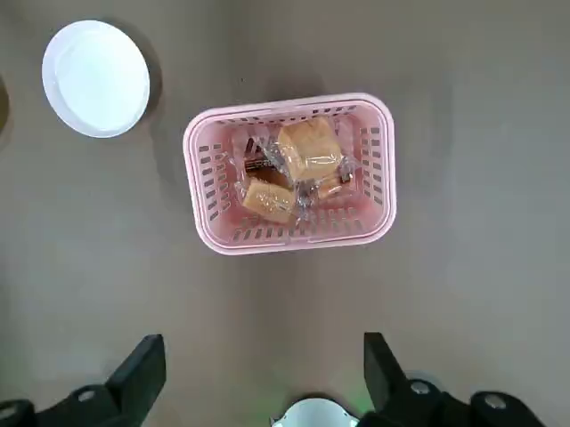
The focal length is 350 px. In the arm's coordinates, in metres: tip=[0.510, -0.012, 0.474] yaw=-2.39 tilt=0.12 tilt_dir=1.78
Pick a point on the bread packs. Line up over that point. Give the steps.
Bread packs: at (285, 173)
Where the gripper would land: (296, 199)
Offset right in the image ≈ -0.015 m
Offset up in the image ≈ 0.036 m
Image right, in the arm's axes = (cos(yaw), sin(yaw)) = (cos(-2.39), sin(-2.39)) = (-0.731, -0.683)
Image up, in the arm's axes = (-sin(yaw), cos(yaw)) = (0.683, -0.731)
Move = offset right × image right + offset up × image up = -0.015 × (-0.731, -0.683) + 0.036 × (0.683, -0.731) = (0.036, -0.016) m
Target = tip + move = (0.510, -0.012) + (0.036, -0.016) = (0.546, -0.028) m
Distance to move = √(0.036² + (-0.016)²) = 0.039 m
Lined up to begin with (within 0.02 m)? 0.039 ≥ 0.02, so no
